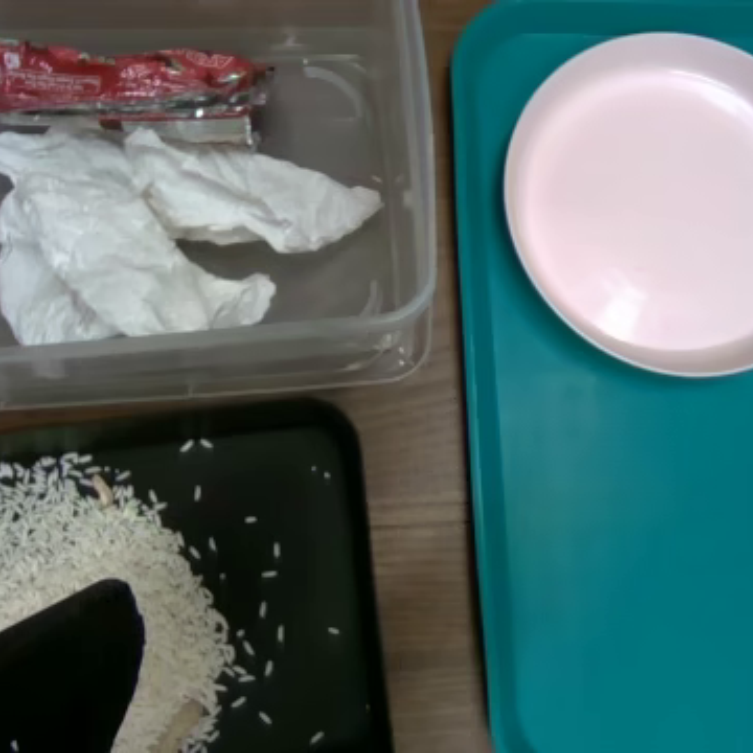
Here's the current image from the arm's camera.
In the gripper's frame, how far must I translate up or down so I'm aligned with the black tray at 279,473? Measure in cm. Down: 11.1 centimeters.
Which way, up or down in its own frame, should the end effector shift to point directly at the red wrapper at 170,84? Up.
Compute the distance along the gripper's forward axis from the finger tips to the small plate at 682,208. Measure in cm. Roughly 30.1 centimeters.
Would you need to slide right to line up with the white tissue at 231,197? No.
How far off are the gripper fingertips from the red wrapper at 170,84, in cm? Roughly 29.9 centimeters.
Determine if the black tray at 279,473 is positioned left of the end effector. Yes.
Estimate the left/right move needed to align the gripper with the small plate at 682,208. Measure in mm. Right: 116 millimeters.
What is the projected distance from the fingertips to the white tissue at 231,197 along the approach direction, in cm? Roughly 23.2 centimeters.
